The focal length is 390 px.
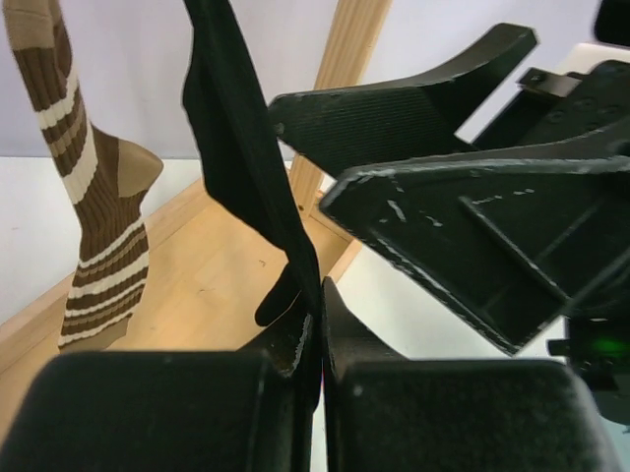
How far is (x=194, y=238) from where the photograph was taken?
1.733 ft

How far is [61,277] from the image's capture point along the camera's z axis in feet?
1.486

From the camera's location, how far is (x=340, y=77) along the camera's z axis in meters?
0.416

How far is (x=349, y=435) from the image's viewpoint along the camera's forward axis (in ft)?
0.107

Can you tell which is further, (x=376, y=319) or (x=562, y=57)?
(x=562, y=57)

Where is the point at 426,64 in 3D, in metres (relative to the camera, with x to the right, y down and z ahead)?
(0.171, -0.279, 0.617)

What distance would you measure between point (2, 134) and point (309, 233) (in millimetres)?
442

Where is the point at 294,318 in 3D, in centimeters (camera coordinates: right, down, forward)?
(-0.7, 2.1, 10.1)

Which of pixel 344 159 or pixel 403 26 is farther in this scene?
pixel 403 26

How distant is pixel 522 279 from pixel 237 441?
0.371ft

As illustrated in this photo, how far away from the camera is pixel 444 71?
164 millimetres

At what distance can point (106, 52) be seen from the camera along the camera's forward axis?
1.555 feet

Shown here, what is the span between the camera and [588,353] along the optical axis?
8.33 inches

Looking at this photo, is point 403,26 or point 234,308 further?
point 403,26

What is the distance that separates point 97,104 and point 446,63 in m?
0.515

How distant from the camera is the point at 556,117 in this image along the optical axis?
14.8cm

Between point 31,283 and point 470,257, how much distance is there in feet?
1.653
